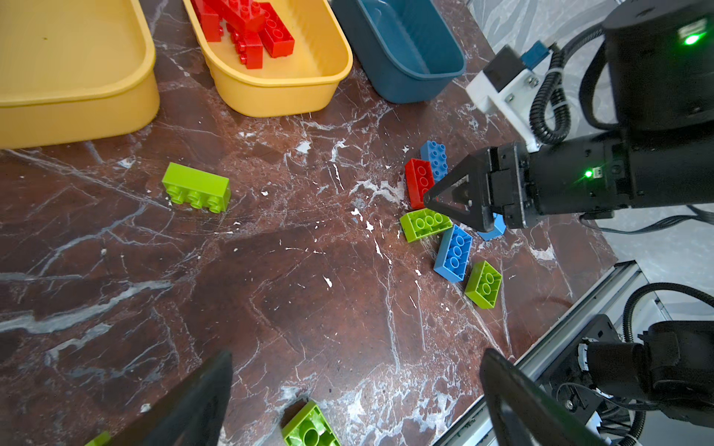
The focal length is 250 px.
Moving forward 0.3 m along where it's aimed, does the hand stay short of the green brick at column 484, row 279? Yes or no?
no
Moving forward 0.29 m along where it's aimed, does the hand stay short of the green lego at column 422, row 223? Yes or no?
no
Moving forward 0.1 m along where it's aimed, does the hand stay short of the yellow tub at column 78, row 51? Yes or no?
yes
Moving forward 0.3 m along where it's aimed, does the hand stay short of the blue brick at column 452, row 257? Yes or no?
no
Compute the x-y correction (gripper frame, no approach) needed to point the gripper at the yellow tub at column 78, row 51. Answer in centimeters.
left: 26.8 / up: 11.7
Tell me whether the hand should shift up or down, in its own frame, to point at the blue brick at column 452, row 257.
down
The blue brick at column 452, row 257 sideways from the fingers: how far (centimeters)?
right: 12.5
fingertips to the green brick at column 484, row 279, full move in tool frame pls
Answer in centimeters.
right: 17.1 / down: 12.2 / forward: 19.8
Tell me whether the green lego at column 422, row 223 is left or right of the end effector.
right
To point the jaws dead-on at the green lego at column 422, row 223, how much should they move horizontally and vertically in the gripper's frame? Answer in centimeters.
right: 8.7 / down: 5.7
